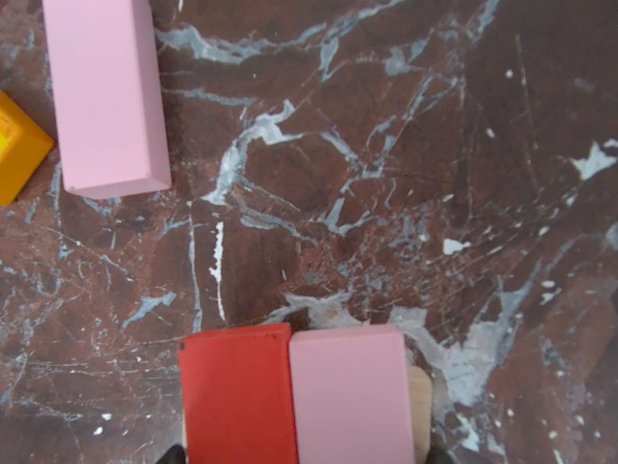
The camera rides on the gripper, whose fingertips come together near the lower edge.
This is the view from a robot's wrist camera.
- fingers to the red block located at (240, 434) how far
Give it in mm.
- 20mm
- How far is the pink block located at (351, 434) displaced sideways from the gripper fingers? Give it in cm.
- right: 1.4cm
